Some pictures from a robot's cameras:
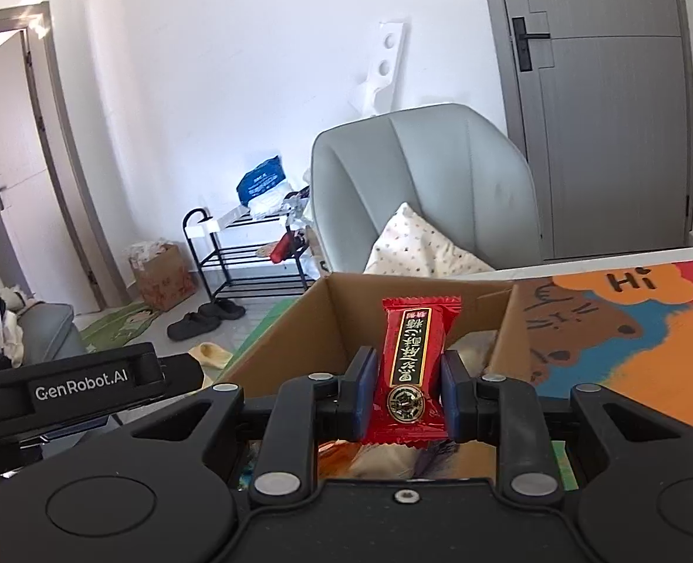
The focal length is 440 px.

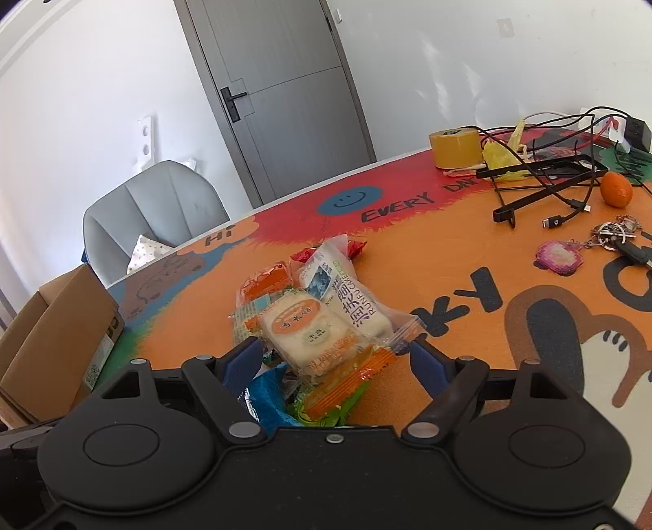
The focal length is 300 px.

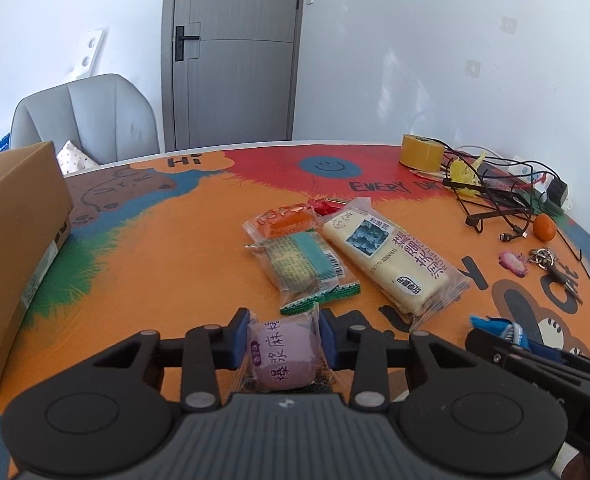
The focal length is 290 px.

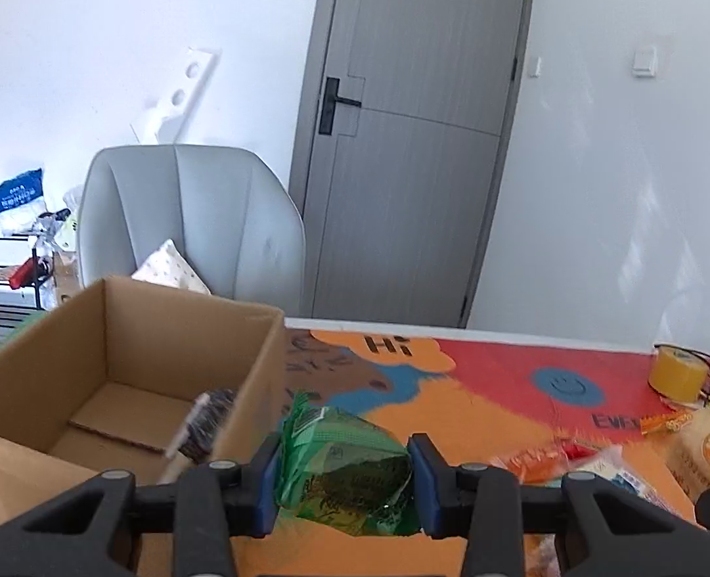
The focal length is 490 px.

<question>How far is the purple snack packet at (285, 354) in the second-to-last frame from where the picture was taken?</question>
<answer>0.12 metres</answer>
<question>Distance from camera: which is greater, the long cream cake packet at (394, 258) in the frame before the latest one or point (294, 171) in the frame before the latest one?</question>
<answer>point (294, 171) in the frame before the latest one</answer>
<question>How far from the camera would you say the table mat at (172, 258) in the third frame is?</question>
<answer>0.22 metres</answer>
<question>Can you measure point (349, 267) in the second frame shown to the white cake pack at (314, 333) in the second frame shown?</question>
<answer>0.09 metres</answer>
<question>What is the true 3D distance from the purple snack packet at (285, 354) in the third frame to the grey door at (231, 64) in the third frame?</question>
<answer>1.86 metres</answer>
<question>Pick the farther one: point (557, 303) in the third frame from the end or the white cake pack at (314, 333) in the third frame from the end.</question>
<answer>point (557, 303) in the third frame from the end</answer>
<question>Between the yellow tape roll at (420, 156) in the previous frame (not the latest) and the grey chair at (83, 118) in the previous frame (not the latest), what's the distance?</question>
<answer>0.88 metres</answer>
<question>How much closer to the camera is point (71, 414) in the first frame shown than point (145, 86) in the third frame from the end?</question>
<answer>1.22 metres</answer>
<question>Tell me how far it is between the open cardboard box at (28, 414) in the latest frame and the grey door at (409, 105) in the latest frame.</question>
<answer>1.85 metres</answer>
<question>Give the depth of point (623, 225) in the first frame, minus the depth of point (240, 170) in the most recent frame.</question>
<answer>0.72 metres</answer>
